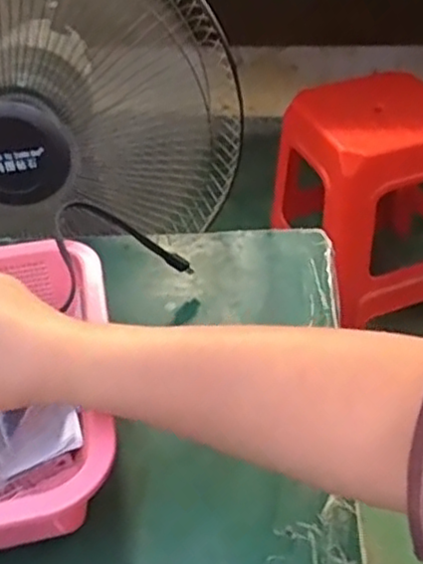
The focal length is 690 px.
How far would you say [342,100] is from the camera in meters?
1.276

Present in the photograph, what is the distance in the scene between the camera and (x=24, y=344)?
1.164 ft

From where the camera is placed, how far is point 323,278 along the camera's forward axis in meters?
0.575

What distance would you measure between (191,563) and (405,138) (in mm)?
897

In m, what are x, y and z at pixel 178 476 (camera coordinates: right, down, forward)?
(-0.021, 0.126, 0.452)

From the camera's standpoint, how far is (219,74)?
6.617ft

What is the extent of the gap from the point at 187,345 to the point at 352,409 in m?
0.090

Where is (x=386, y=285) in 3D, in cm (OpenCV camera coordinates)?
(35.4, 0.8, 137.8)

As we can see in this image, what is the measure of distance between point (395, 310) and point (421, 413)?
1148 millimetres

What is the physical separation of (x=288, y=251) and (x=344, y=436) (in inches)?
11.60

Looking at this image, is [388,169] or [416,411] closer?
[416,411]

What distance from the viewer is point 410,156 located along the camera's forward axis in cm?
114.8

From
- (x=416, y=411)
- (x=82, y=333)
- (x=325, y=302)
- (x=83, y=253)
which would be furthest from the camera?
(x=325, y=302)

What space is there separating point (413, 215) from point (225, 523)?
1337 millimetres

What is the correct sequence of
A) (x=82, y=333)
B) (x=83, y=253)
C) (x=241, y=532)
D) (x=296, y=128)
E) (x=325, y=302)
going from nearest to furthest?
(x=82, y=333) → (x=241, y=532) → (x=83, y=253) → (x=325, y=302) → (x=296, y=128)

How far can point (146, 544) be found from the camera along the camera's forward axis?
1.377ft

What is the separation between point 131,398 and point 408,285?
3.785ft

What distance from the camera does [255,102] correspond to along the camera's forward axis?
6.712 ft

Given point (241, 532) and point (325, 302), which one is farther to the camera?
point (325, 302)

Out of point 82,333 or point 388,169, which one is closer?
point 82,333

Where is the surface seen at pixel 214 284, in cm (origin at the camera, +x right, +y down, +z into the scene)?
(0.3, 0.2, 58.1)

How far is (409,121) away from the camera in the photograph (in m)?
1.247

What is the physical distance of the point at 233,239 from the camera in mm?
622
